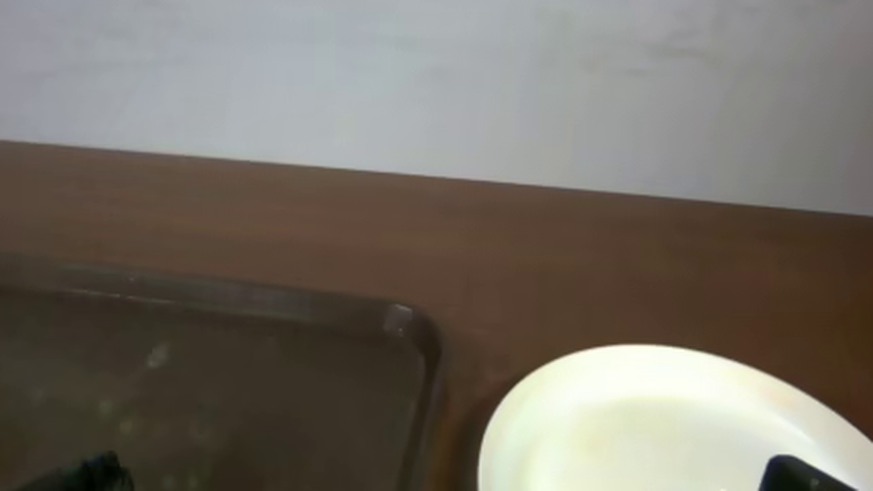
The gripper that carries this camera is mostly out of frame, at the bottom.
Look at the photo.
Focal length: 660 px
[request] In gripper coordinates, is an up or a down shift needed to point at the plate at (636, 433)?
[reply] Shift down.
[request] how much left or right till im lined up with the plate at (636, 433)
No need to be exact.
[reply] For the plate at (636, 433): 4 in right.
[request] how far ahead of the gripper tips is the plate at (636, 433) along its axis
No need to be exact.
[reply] It's 7 in.
